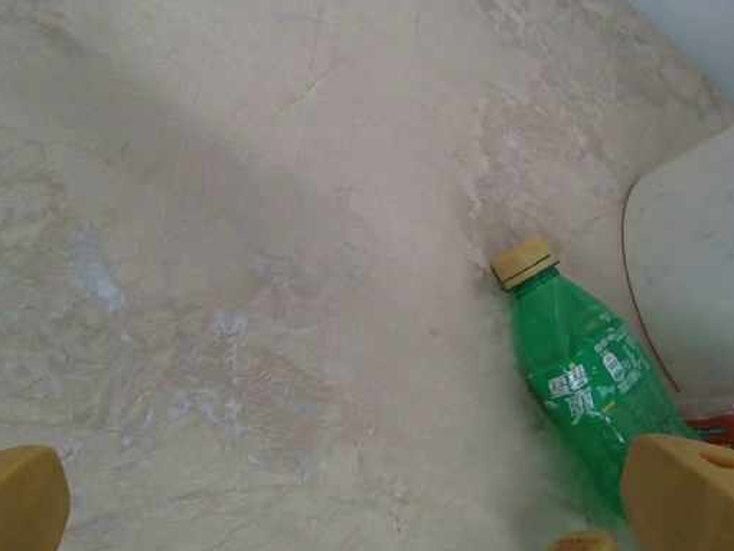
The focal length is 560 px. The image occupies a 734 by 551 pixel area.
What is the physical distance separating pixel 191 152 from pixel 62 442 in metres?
0.124

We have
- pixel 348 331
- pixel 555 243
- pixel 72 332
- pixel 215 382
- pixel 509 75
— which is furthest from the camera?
pixel 509 75

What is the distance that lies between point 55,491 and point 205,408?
0.115 meters

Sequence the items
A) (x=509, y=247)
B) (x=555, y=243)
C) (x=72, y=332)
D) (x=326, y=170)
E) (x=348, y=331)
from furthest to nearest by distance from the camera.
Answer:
(x=555, y=243) > (x=509, y=247) > (x=326, y=170) > (x=348, y=331) > (x=72, y=332)

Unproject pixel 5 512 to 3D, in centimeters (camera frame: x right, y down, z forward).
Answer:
(-5.3, 3.5, 7.9)

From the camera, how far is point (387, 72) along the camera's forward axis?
0.323 m

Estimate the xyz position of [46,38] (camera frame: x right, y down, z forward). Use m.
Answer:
(-0.128, -0.095, 0.213)

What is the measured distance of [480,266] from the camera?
31.5 cm

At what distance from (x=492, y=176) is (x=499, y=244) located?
45 millimetres

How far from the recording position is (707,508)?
75 millimetres

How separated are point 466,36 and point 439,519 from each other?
30.1 centimetres

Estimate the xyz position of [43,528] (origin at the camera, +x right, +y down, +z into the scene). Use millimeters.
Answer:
(-52, 41, 88)

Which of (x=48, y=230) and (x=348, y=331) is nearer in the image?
(x=48, y=230)

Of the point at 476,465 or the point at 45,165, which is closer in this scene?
the point at 45,165

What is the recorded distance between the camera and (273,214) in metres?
0.249

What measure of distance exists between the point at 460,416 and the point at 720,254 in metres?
0.195

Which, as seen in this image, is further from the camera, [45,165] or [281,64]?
[281,64]

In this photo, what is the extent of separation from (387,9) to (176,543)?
30.7cm

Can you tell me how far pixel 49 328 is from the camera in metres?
0.184

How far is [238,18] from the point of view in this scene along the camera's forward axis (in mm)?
273

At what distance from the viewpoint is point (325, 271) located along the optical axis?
0.255 meters

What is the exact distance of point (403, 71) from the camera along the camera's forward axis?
13.01 inches

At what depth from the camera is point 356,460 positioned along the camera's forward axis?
0.234 meters
